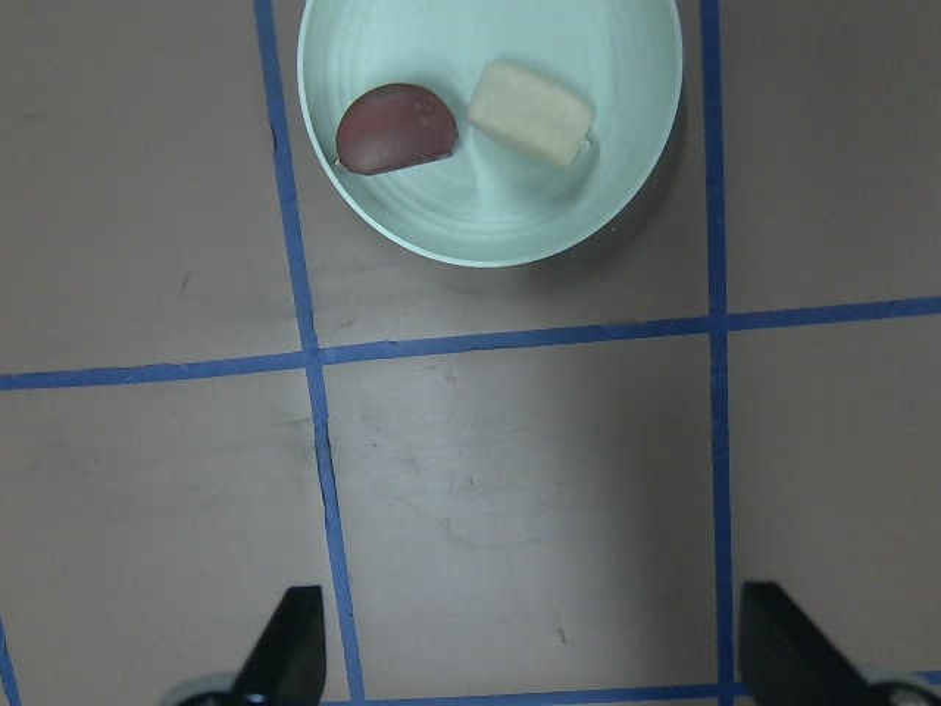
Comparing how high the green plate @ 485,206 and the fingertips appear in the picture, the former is higher.
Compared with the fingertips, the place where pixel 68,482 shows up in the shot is higher.
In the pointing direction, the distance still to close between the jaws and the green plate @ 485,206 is 24 cm.
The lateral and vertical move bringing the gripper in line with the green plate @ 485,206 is 1 cm left and 12 cm up.
